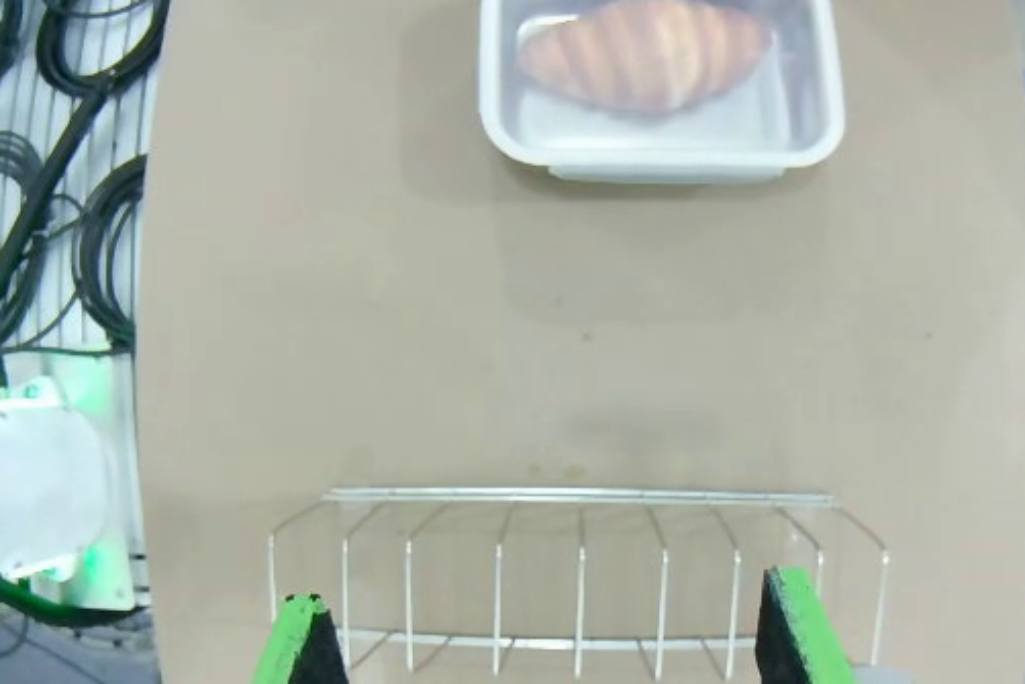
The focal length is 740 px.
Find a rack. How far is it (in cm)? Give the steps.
Location: (505, 570)
Edge pixels: (576, 677), (580, 489)
Apparent size = √((580 - 576)² + (677 - 489)²) = 188 px
True size ≈ 11.4 cm
Depth = focal length · true size / apparent size = 740 · 11.4 / 188 = 44.9 cm
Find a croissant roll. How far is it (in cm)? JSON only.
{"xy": [644, 54], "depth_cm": 36.7}
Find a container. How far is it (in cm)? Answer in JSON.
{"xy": [776, 121], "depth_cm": 41.9}
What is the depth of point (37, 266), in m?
0.603
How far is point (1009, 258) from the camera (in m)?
0.419
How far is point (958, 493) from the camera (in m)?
0.423
